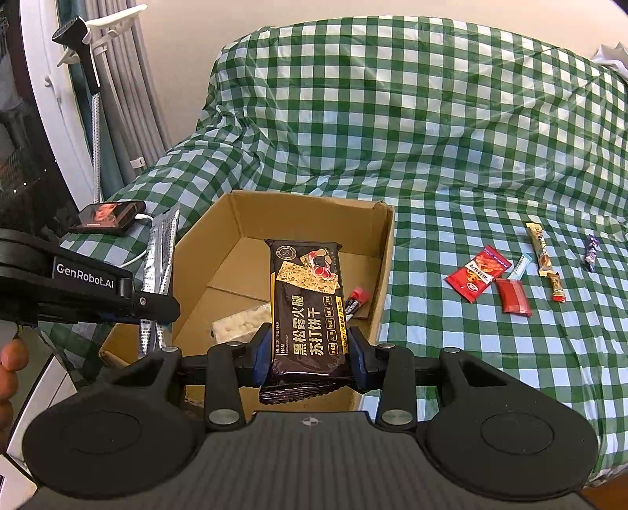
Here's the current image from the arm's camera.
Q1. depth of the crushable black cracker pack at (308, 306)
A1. About 0.150 m

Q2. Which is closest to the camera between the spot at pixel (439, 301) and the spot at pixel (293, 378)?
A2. The spot at pixel (293, 378)

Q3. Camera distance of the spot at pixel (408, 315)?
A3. About 0.420 m

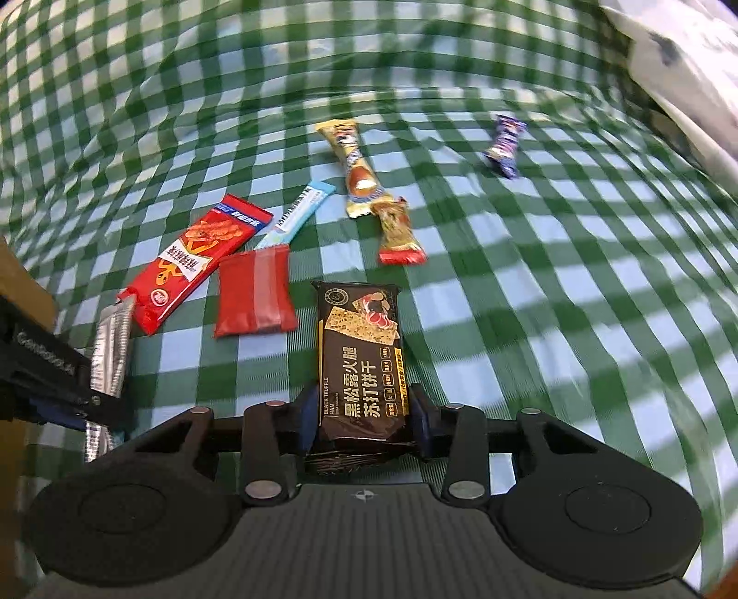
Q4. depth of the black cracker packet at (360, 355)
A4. About 0.151 m

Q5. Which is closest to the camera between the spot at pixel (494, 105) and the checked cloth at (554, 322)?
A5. The checked cloth at (554, 322)

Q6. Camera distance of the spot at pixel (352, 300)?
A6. About 0.175 m

